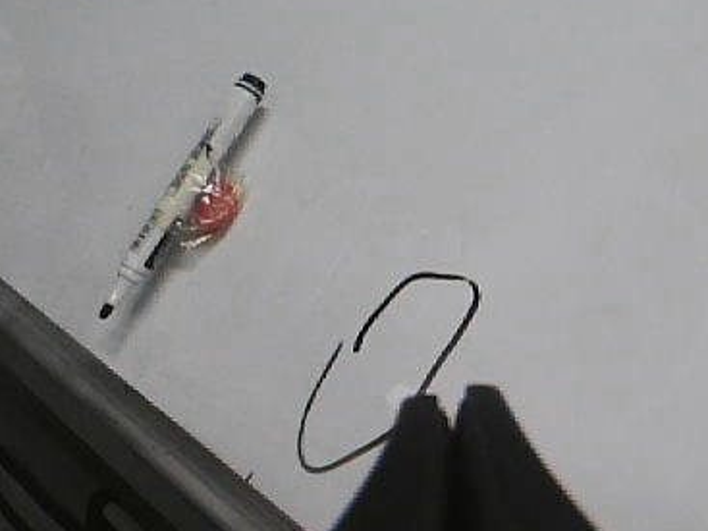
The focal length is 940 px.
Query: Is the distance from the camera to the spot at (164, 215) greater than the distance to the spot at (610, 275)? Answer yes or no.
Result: yes
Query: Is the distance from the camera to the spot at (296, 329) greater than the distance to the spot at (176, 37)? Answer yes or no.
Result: no
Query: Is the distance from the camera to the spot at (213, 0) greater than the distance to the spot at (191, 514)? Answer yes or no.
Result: yes
